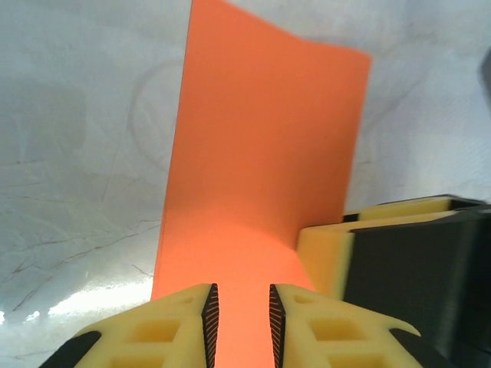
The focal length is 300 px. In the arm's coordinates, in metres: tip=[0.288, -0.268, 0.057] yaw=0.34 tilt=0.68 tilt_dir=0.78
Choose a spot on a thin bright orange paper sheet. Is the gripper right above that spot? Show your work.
Thin bright orange paper sheet: pixel (271, 101)
Spot straight below the gripper: (189, 258)
Offset right in the image: about 0.040 m
Offset up in the image: about 0.063 m
Image right, in the arm's axes = (cos(yaw), sin(yaw)) = (cos(0.34), sin(0.34)) = (0.943, 0.333)
Image up, in the arm's axes = (-sin(yaw), cos(yaw)) = (-0.333, 0.943)
Move = offset right * image right + offset up * image up = 0.040 * (0.943, 0.333) + 0.063 * (-0.333, 0.943) = (0.017, 0.073) m
Goal = tip + move = (0.288, -0.268) + (0.017, 0.073) = (0.305, -0.195) m
Distance to move = sqrt(0.017^2 + 0.073^2) = 0.075 m
Lined up (within 0.02 m)? 0.075 >= 0.02, so no
